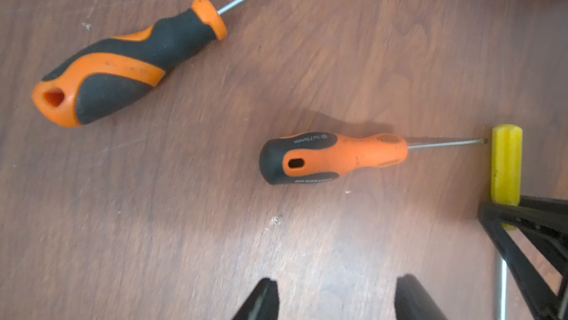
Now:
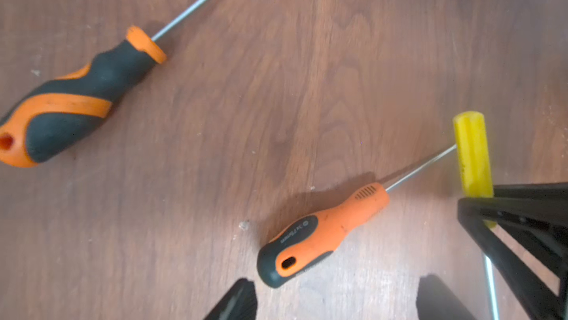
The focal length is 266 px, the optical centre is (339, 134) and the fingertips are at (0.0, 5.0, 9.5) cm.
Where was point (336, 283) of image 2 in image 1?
[357, 290]
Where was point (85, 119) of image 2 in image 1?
[138, 86]
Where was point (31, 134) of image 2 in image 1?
[83, 93]
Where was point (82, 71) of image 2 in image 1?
[143, 34]
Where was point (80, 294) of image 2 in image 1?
[100, 267]
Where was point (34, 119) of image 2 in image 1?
[89, 78]
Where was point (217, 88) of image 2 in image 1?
[270, 74]
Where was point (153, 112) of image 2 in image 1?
[203, 89]
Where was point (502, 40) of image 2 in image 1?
[547, 75]
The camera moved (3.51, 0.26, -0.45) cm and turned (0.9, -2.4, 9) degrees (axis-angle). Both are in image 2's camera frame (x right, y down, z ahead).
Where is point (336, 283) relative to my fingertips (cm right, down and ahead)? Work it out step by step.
In image 1: (357, 290)
Lens distortion: small
With the camera's turn undone = (357, 290) rotated by (-0.9, 2.4, -9) degrees = (393, 291)
Shift in x = 393 - 336 = 57 px
Pixels from centre = 393 - 339 = 54 px
Depth = (focal length × move right - pixels from centre × move ahead) / shift = (266 × 3.51 - 54 × (-0.45)) / 57 = (933.66 - (-24.3)) / 57 = 957.96 / 57 = 16.8 cm
Right of the camera ≈ -0.2 cm
Down from the camera ≈ 8.8 cm
From the fingertips = (right, down, depth) - fingertips = (-0.2, 8.8, 16.8) - (0.0, 5.0, 9.5) = (-0.2, 3.8, 7.3) cm
Between the fingers? no
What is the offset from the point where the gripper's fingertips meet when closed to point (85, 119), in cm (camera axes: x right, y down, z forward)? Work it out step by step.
In image 1: (138, 86)
Lens distortion: small
With the camera's turn undone = (138, 86) rotated by (-0.9, 2.4, -9) degrees = (151, 122)
Shift in x = 151 - 85 = 66 px
Pixels from centre = 151 - 339 = -188 px
Depth = (focal length × move right - pixels from centre × move ahead) / shift = (266 × 3.51 - (-188) × (-0.45)) / 66 = (933.66 - 84.6) / 66 = 849.06 / 66 = 12.9 cm
Right of the camera = (x - centre x) × depth / focal length = (85 - 339) × 12.9 / 266 = -12.3 cm
Down from the camera = (y - centre y) × depth / focal length = (119 - 134) × 12.9 / 266 = -0.7 cm
From the fingertips = (right, down, depth) - fingertips = (-12.3, -0.7, 12.9) - (0.0, 5.0, 9.5) = (-12.3, -5.7, 3.4) cm
Between the fingers? no
